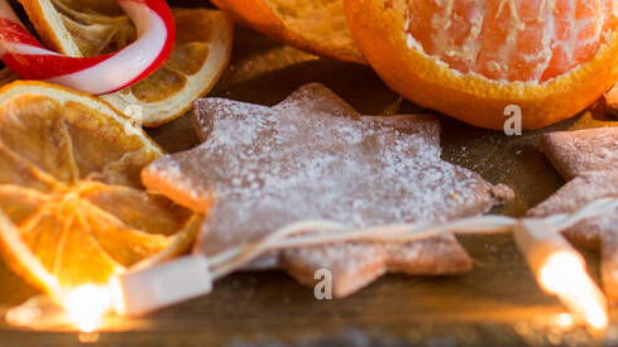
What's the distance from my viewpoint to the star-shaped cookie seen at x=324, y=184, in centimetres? 35.9 centimetres
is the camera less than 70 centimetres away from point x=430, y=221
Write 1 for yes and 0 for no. 1
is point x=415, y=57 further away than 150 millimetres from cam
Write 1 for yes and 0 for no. 1
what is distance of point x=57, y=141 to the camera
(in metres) 0.362 metres
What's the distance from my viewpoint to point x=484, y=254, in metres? 0.355 metres
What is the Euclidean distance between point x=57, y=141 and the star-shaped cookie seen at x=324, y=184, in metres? 0.052 metres
